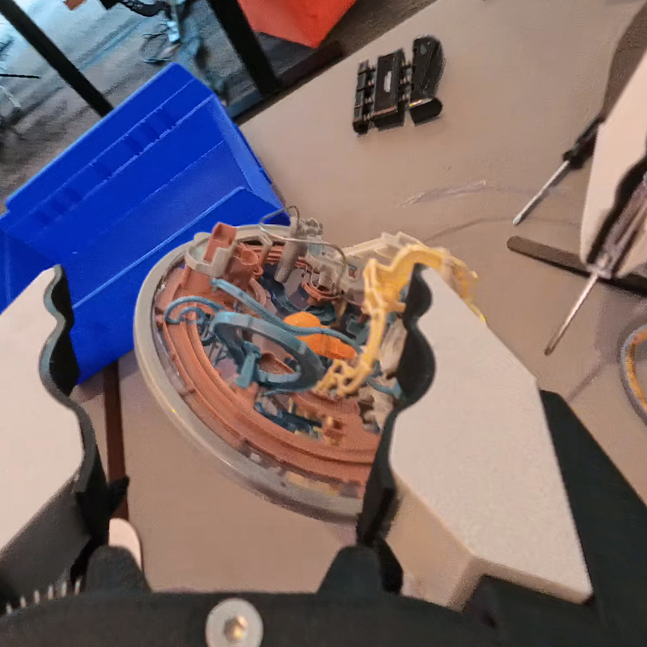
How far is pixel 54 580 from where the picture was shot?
2.51 inches

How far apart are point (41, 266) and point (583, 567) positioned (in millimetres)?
577

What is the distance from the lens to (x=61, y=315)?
0.336 feet

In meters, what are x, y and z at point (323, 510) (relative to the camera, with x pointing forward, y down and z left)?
(0.203, 0.080, 0.003)

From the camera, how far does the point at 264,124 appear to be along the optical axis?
19.81 inches

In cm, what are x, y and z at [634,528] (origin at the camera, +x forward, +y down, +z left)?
(7.3, 2.8, -4.1)

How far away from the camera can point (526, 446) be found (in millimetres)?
82

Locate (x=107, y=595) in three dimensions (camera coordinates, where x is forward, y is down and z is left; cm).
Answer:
(5.0, 3.1, 2.5)

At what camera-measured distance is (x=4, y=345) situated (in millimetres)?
86

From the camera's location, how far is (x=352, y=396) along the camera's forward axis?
0.245 m

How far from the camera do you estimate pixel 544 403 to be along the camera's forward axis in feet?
0.301

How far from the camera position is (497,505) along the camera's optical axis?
0.072 meters

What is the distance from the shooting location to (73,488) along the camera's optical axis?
63 mm
